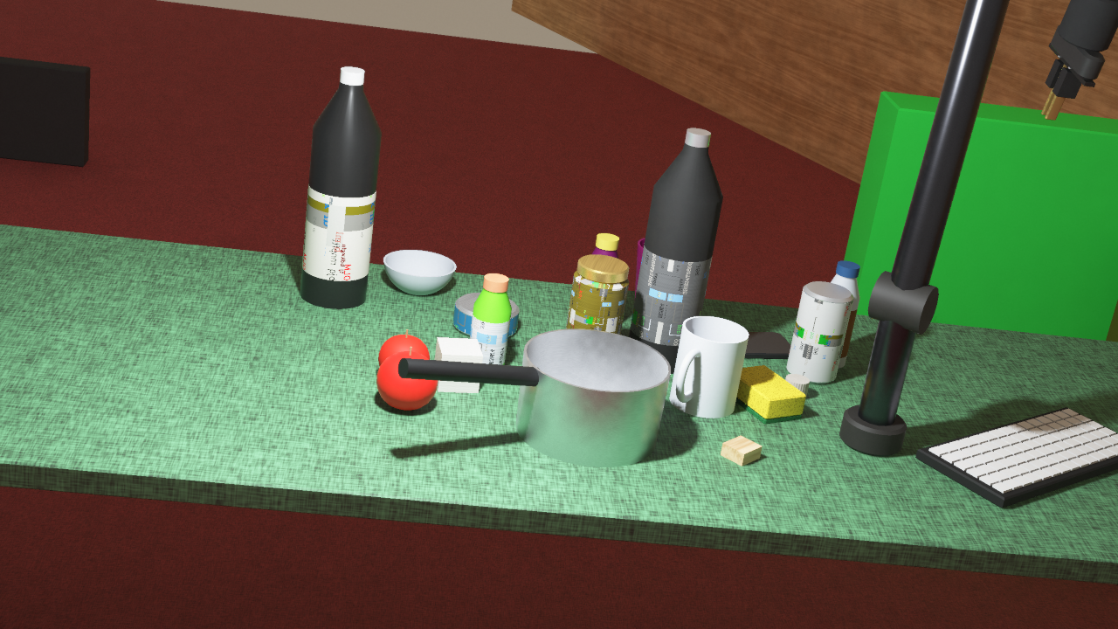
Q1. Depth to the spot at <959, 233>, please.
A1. About 2.98 metres.

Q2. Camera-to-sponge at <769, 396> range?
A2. About 1.89 metres.

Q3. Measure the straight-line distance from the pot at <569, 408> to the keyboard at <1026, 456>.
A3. About 0.58 metres.

